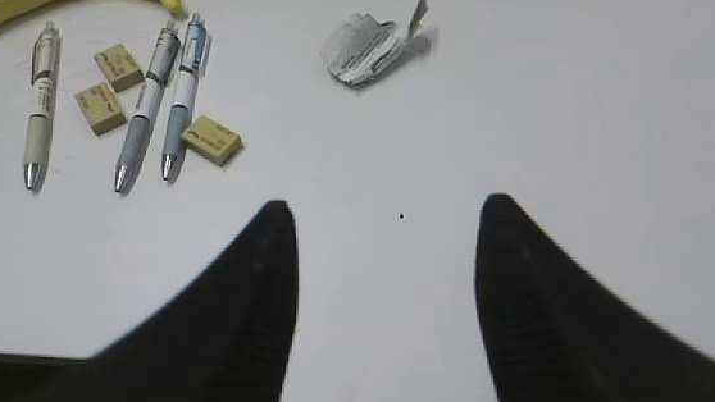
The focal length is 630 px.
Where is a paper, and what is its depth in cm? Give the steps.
Pixel: (369, 49)
Edge pixels: (355, 14), (399, 57)
Apparent span = sqrt((399 - 355)^2 + (57 - 14)^2) = 62 px
Real span: about 4.6 cm
Depth = focal length * real span / apparent span = 630 * 4.6 / 62 = 46.7 cm
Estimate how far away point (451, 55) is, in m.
0.448
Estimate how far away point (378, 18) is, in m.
0.471
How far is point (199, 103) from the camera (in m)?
0.418
